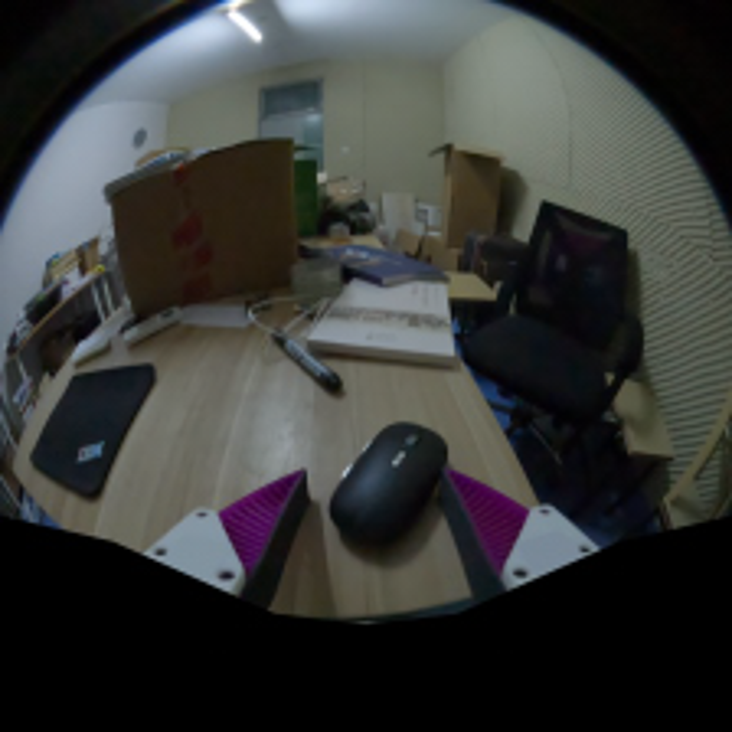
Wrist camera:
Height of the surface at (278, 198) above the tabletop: 7.1 inches
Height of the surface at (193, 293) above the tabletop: 0.9 inches
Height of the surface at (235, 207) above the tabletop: 7.0 inches
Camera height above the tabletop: 7.4 inches
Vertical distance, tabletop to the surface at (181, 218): 7.3 inches
